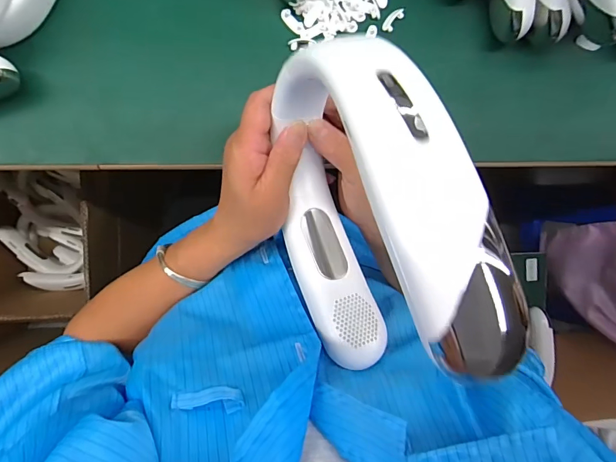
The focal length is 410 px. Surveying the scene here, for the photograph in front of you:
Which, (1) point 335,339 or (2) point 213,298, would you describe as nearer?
(1) point 335,339

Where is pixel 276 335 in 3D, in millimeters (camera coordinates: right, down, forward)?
(-25, 80, 313)

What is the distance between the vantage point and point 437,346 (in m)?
0.18

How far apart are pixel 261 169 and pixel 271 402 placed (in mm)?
162

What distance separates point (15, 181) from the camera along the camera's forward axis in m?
0.96

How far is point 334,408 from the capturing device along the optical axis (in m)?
0.25

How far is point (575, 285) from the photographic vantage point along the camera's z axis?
37.91 inches

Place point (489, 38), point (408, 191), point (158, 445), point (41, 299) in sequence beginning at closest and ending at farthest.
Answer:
point (408, 191)
point (158, 445)
point (489, 38)
point (41, 299)

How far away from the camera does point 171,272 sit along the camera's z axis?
35.2 centimetres

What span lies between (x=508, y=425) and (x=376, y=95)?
0.20m

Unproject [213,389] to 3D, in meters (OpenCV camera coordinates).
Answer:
(-0.062, 0.103, 0.265)

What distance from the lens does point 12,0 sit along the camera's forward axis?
1.143ft

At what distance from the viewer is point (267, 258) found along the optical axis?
368mm

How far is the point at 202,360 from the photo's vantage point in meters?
0.29

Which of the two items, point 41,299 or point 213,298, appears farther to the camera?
point 41,299

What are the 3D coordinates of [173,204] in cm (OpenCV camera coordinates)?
(-21.0, -4.1, 63.8)

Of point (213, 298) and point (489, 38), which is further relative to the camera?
point (489, 38)

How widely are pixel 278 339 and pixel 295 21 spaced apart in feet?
1.03

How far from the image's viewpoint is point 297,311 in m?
0.33

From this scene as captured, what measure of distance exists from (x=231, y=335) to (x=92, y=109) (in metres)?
0.27

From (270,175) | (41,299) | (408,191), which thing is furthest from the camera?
(41,299)

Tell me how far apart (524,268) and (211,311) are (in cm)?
68.8

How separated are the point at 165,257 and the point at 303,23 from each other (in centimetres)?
26.9
